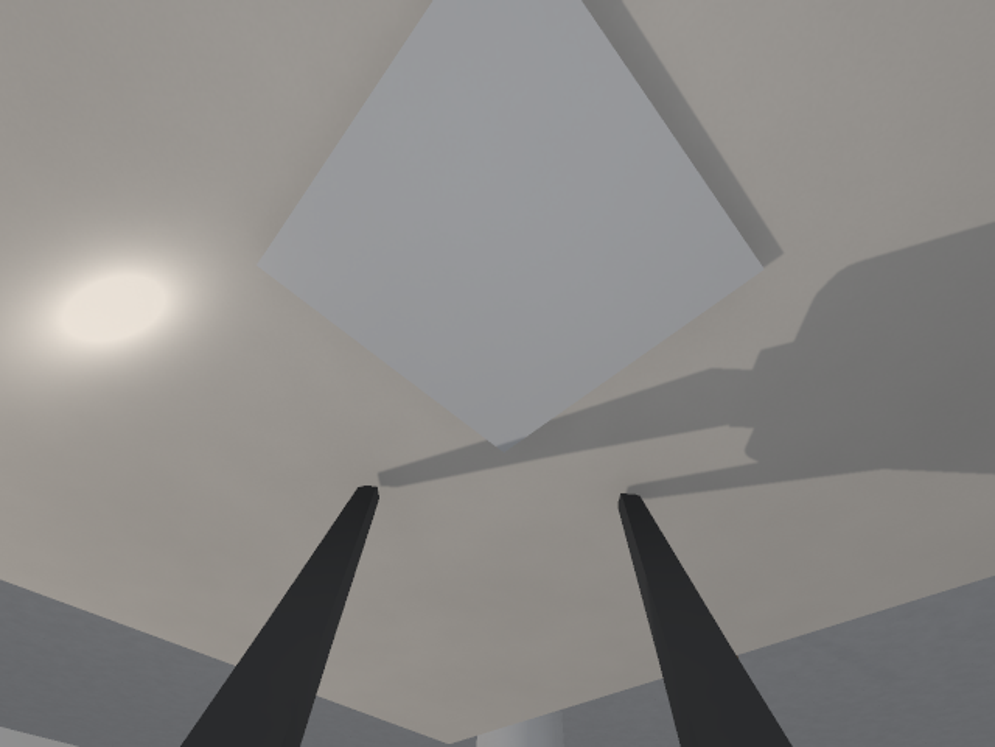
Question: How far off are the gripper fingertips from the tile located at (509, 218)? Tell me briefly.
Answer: Looks like 78 millimetres.

